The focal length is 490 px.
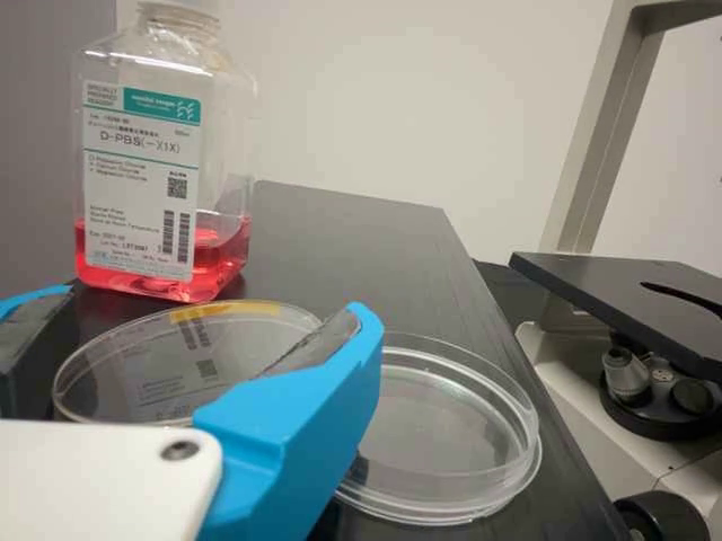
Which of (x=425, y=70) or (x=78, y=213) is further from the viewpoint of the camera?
(x=425, y=70)

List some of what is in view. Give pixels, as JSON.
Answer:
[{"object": "lid", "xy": [158, 366]}]

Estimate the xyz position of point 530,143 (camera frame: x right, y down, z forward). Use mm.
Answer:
(398, -296, 1163)

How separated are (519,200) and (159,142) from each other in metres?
1.089

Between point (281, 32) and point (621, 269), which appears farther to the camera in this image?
point (281, 32)

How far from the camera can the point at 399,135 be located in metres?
1.152

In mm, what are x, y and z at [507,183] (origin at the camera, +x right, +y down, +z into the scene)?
(351, -209, 1189)

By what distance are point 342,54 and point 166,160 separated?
0.964 m

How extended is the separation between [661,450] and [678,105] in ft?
3.479

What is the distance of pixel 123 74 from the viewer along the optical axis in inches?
8.86

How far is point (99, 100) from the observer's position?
228 mm

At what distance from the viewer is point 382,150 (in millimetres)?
1160

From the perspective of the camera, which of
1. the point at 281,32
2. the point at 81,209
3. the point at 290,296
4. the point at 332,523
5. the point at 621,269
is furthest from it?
the point at 281,32

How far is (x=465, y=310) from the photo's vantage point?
31.9 cm

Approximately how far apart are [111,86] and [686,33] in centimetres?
124.3

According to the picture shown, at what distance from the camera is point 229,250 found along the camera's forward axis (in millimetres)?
282

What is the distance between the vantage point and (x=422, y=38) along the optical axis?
1094 mm

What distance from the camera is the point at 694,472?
297mm
